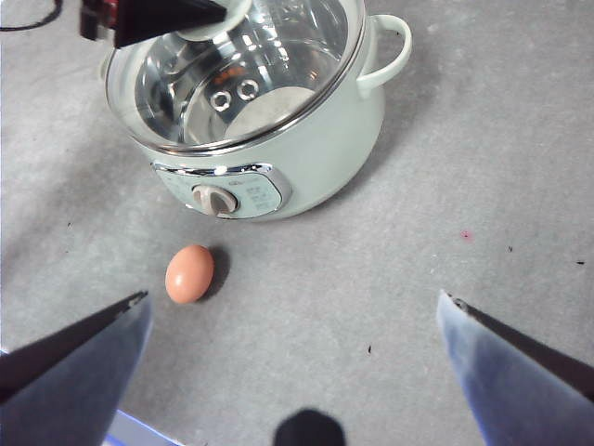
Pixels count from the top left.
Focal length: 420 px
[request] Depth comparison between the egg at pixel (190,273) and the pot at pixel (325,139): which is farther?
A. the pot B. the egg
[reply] B
